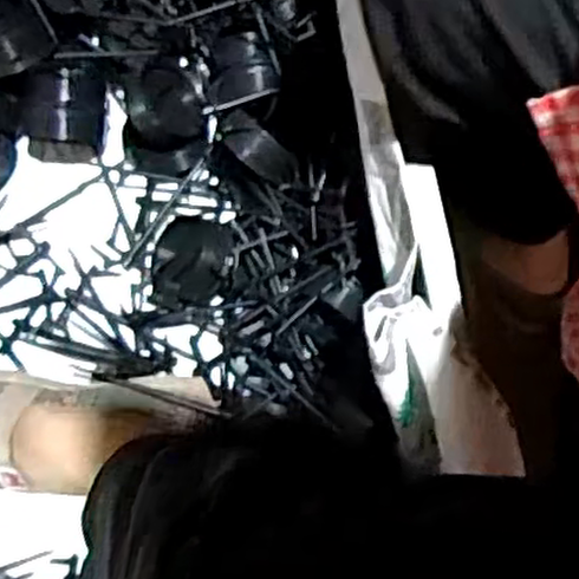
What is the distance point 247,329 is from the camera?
657 millimetres

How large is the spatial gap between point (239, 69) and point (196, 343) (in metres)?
0.220

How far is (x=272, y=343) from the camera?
2.147 ft

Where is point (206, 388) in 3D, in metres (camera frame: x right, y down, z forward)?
(-0.062, 0.075, 0.665)

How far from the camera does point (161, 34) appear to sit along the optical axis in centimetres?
72.1

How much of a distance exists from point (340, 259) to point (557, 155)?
22.9 cm

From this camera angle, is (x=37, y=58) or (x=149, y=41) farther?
(x=149, y=41)

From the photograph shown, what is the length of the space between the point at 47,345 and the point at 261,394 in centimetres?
16.9

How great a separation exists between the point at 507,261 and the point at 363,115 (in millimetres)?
206

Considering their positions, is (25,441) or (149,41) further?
(149,41)

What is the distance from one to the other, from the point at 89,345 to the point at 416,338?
0.272m

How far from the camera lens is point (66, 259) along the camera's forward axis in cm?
69.5

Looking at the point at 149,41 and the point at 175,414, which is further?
the point at 149,41

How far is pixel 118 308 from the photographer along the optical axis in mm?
680

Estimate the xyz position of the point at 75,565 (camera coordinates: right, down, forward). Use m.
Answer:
(-0.162, 0.210, 0.682)

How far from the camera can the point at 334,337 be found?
668mm

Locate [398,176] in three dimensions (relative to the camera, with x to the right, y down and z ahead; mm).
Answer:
(71, -73, 534)

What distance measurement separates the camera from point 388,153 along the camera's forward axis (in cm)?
52.9

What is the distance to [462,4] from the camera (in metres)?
0.405

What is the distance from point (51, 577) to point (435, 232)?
404 mm

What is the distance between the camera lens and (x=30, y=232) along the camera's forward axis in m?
0.701
